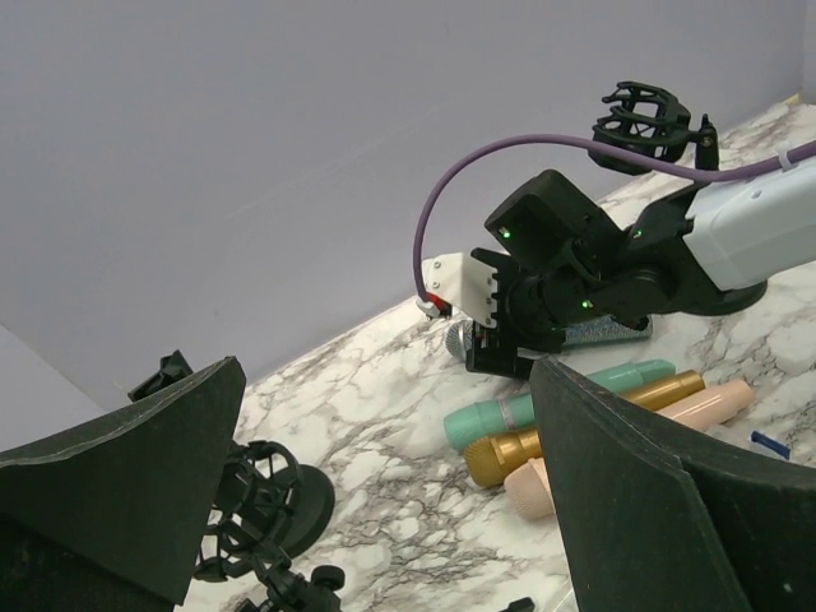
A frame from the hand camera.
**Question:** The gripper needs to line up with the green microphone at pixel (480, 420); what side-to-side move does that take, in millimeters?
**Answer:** The left/right gap between the gripper fingers and the green microphone at pixel (480, 420) measures 76 millimeters to the right.

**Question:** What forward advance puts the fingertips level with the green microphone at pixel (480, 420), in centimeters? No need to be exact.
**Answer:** Looking down the gripper's axis, the fingertips are behind the green microphone at pixel (480, 420) by 16 centimeters.

